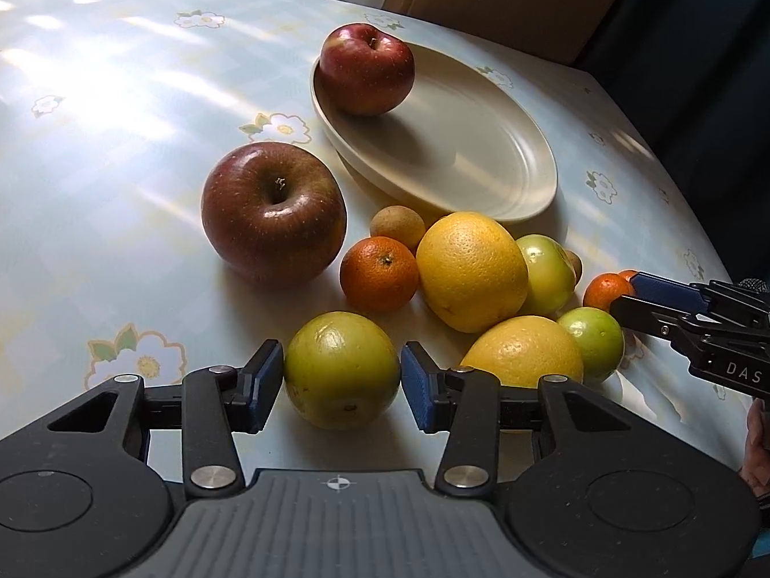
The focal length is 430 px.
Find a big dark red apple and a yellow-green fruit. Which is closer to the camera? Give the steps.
Big dark red apple: pixel (274, 219), depth ≈ 16.8 cm
Yellow-green fruit: pixel (341, 368), depth ≈ 13.3 cm
Compare the depths: 13.3 < 16.8
Closer: yellow-green fruit
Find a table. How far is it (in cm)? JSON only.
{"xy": [61, 135], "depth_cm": 22.2}
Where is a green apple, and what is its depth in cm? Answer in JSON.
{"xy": [544, 273], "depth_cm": 21.7}
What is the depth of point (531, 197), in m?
0.291
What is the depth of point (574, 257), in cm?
25.6
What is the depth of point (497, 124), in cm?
35.0
